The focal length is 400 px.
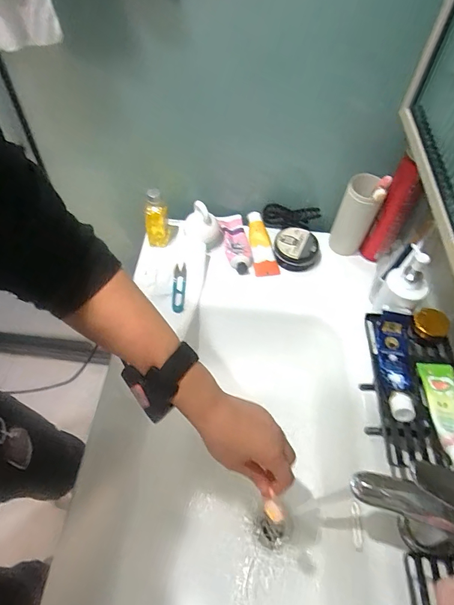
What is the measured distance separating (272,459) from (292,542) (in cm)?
26.7

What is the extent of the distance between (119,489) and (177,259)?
1.259 feet

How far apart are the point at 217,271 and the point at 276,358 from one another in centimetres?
19.4

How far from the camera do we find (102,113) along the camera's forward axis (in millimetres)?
699

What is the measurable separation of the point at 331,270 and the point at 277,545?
0.462 metres

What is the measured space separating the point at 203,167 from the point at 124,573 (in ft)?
2.312

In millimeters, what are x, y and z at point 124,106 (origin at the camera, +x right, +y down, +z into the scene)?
(-184, -351, 683)

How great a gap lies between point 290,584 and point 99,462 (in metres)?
0.325

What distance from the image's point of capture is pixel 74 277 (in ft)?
1.211

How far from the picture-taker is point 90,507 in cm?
59.2

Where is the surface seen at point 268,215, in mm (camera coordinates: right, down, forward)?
(82, -178, 786)

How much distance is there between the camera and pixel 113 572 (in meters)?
0.569

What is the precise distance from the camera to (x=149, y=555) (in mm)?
590

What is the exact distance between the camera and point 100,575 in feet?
1.848

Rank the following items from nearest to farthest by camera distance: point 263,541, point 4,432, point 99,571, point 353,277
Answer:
point 4,432, point 99,571, point 263,541, point 353,277

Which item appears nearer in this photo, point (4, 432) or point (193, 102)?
point (4, 432)

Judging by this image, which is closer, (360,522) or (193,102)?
(360,522)

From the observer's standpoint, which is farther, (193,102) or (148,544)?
(193,102)

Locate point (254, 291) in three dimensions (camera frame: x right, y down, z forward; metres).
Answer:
(0.051, -0.024, 0.733)

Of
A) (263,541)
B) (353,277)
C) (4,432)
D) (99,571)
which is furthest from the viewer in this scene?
(353,277)

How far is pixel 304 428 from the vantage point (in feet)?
2.252

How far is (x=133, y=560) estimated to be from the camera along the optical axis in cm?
58.2

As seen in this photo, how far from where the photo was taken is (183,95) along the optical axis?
0.655 m
